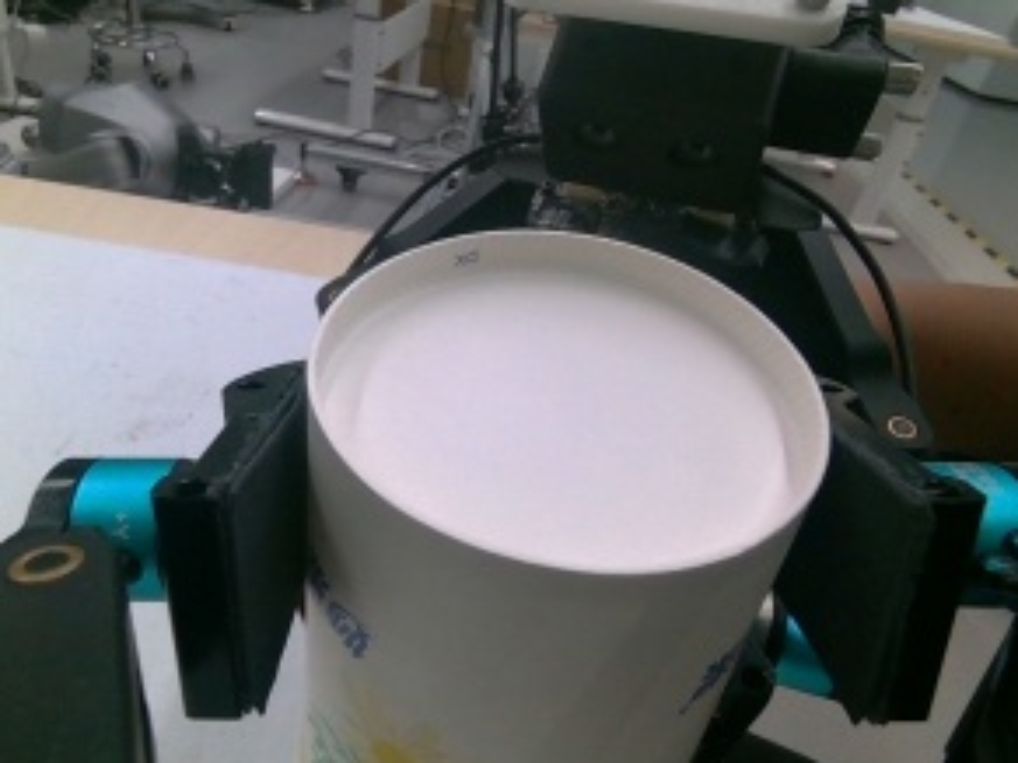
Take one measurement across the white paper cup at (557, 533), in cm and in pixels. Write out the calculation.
Actual size ≈ 4.9 cm
Opposite edges: (315, 527), (788, 539)
Size in pixels = sqrt((788 - 315)^2 + (539 - 527)^2) = 473 px
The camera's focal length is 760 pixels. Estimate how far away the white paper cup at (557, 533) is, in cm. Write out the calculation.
Depth = focal length * actual size / size in pixels = 760 * 4.9 / 473 = 7.9 cm
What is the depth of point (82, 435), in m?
0.31
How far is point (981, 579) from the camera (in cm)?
7.7
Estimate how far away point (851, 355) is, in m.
0.15
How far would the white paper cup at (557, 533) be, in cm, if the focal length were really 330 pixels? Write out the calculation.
Depth = focal length * actual size / size in pixels = 330 * 4.9 / 473 = 3.4 cm
